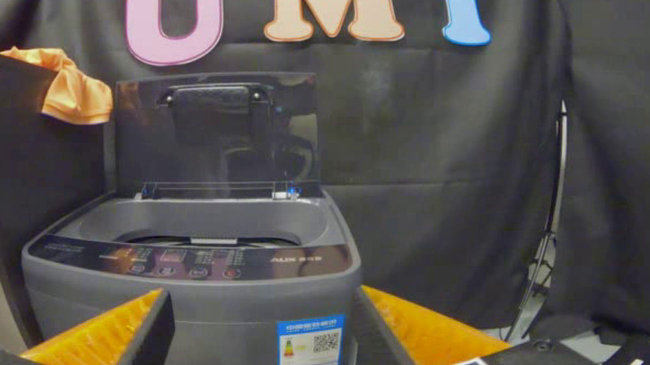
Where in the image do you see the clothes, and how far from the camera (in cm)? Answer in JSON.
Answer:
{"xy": [70, 88], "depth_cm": 37.6}

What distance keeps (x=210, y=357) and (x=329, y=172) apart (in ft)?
1.993

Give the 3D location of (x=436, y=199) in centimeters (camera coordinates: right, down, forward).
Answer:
(27.9, 5.3, 87.6)

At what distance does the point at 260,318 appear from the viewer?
0.264 metres

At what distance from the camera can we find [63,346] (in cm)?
8.2

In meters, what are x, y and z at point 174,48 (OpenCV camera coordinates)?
(-0.349, -0.360, 0.740)

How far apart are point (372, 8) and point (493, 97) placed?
0.397 m

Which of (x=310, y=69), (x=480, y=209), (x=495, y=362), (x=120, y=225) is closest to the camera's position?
(x=495, y=362)

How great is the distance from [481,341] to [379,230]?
78.0 cm

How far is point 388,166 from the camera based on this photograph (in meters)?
0.840

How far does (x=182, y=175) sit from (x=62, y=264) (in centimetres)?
31.5

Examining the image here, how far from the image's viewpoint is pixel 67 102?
36.9cm

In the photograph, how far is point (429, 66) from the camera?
0.802 m

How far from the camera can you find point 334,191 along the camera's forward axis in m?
0.839

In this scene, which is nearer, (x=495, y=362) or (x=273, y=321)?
(x=495, y=362)

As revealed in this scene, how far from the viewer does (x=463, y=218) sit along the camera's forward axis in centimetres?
90.1

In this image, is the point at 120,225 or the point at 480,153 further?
the point at 480,153

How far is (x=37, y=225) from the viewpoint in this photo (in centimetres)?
33.8
